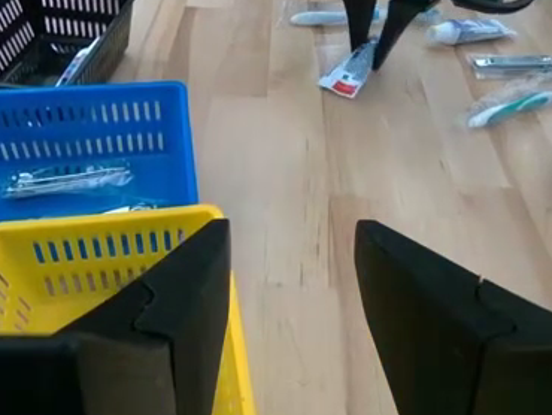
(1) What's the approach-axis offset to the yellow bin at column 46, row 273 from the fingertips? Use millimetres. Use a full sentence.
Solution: Along the gripper's pointing direction, the yellow bin at column 46, row 273 lies ahead of the fingertips by 115 millimetres.
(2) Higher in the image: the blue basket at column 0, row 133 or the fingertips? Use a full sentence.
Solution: In the image, the blue basket at column 0, row 133 appears higher than the fingertips.
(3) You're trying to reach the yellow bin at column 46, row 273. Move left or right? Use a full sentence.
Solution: To bring the tool in line with the yellow bin at column 46, row 273, nudge it left.
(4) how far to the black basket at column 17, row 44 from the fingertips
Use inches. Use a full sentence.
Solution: The separation between the fingertips and the black basket at column 17, row 44 measures 15.5 inches.
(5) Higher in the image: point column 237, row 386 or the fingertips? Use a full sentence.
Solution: In the image, the fingertips appear higher than point column 237, row 386.
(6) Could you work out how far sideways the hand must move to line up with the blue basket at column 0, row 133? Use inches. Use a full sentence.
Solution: The left/right displacement of the blue basket at column 0, row 133 relative to the tool tip is 7.0 inches to the left.
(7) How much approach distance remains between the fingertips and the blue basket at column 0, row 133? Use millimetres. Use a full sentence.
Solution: The forward offset of the blue basket at column 0, row 133 from the gripper's fingertips along the approach axis is 207 millimetres.
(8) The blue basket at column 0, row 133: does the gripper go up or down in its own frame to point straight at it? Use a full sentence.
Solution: In gripper coordinates, pointing straight at the blue basket at column 0, row 133 requires the gripper to move down.
